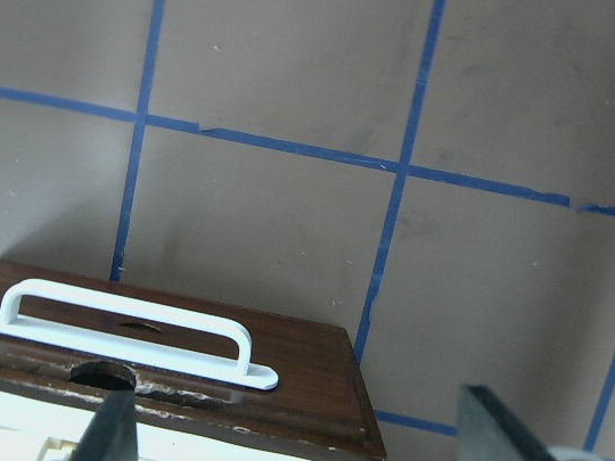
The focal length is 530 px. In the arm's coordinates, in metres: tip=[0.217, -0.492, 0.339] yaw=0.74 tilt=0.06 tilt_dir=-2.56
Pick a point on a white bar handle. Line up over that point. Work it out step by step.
White bar handle: at (35, 286)
Going straight down, the gripper lands at: (288, 238)
Error right in the image ≈ -0.166 m
Error up in the image ≈ -0.008 m
Image right, in the arm's axes = (cos(yaw), sin(yaw)) = (cos(0.74), sin(0.74)) = (0.738, 0.674)
Image up, in the arm's axes = (-sin(yaw), cos(yaw)) = (-0.674, 0.738)
Move = error right × image right + error up × image up = -0.166 × (0.738, 0.674) + (-0.008) × (-0.674, 0.738) = (-0.117, -0.118) m
New position = tip + move = (0.217, -0.492) + (-0.117, -0.118) = (0.100, -0.610) m
Distance to move = √((-0.117)² + (-0.118)²) = 0.166 m
Lined up already (within 0.02 m)? 0.166 ≥ 0.02, so no
